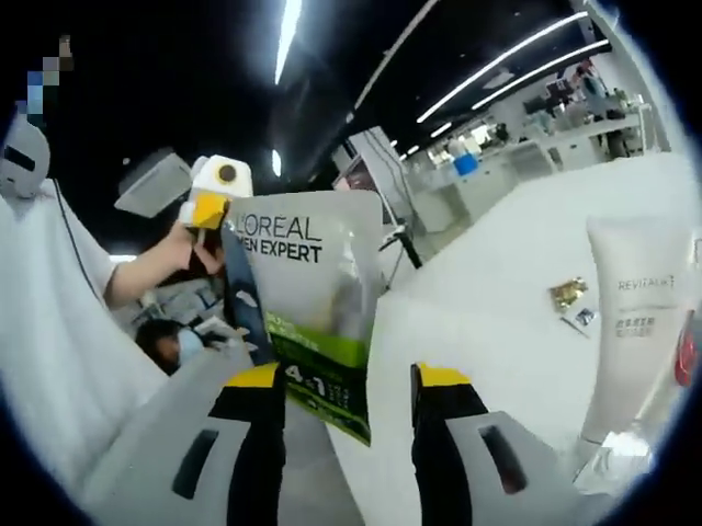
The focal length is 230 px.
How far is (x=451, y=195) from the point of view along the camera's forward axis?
3.06 meters

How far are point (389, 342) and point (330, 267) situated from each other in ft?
1.18

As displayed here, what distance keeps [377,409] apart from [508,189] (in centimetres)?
261.1

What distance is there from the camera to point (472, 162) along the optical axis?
2489 millimetres

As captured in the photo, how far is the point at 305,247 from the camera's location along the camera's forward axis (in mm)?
96

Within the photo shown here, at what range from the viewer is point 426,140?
4151mm

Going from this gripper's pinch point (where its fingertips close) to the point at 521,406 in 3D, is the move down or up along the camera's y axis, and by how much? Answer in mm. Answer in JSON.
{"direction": "down", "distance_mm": 81}

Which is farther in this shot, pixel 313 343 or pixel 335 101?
pixel 335 101

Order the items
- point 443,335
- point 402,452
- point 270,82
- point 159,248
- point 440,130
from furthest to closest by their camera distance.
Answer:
point 440,130 > point 270,82 > point 443,335 > point 159,248 > point 402,452

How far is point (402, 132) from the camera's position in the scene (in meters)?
4.23

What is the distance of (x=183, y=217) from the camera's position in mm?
170

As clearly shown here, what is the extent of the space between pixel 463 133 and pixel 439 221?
2.18m

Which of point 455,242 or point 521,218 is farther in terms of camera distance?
point 455,242

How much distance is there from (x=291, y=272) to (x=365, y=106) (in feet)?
14.82

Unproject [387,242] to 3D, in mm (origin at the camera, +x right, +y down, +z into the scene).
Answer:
(111, -61, 637)

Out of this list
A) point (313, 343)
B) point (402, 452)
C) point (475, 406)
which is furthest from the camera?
point (402, 452)

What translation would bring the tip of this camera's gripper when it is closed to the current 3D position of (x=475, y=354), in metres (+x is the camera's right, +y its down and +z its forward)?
(0.157, 0.063, 0.129)

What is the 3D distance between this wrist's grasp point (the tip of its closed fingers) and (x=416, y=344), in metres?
0.26

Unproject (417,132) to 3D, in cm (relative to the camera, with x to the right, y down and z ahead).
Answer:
(145.7, -277.5, 413.6)

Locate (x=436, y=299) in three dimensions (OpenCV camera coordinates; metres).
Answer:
(0.184, 0.073, 0.456)

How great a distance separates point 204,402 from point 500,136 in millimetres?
4956

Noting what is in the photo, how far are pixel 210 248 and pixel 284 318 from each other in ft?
0.57

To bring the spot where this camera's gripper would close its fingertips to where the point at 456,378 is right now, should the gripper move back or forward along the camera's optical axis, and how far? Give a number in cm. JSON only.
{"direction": "back", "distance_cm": 4.0}

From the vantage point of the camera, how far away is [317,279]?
9.6cm

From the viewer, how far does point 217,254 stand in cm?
22.8

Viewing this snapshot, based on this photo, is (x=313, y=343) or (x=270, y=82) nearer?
(x=313, y=343)

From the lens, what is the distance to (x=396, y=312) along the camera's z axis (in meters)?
0.50
